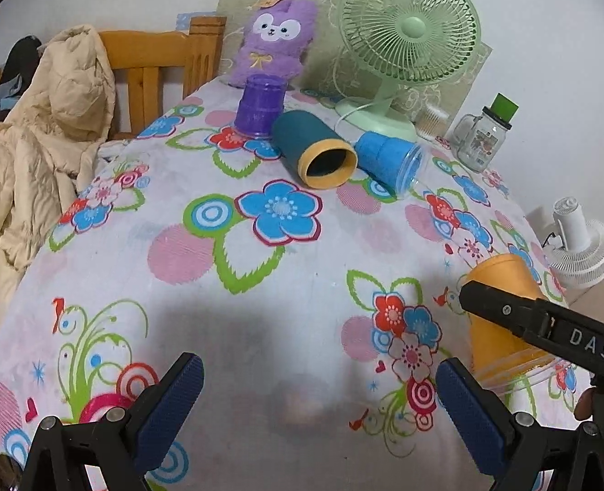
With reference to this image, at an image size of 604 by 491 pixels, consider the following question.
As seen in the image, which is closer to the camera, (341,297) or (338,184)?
(341,297)

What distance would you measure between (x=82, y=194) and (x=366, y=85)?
584mm

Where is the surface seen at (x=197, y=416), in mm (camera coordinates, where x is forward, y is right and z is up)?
(137, -65, -100)

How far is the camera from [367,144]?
0.329 m

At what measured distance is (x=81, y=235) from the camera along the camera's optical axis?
0.197m

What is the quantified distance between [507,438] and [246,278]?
193 mm

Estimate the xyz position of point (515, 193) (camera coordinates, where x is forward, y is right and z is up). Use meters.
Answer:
(0.685, 0.662, 0.183)

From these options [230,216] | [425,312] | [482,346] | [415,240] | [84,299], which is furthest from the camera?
[415,240]

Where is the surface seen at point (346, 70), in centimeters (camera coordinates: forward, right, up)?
(53.5, 9.1, 39.4)

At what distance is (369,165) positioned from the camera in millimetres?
339

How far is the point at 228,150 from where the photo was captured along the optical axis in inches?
12.77

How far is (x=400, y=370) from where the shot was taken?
0.609ft

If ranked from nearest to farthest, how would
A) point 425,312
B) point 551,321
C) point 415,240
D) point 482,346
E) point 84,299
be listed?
point 551,321 < point 482,346 < point 84,299 < point 425,312 < point 415,240

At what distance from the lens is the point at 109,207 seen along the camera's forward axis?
0.225 m

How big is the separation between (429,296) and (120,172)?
0.350m

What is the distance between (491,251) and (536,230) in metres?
0.743

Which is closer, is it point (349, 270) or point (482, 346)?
point (482, 346)

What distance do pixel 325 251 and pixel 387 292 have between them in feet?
0.214

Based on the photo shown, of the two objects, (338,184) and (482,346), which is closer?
(482,346)

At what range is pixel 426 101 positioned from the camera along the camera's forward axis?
21.86 inches

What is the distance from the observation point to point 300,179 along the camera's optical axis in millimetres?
314

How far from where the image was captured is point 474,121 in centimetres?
47.3

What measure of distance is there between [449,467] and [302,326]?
16.0cm
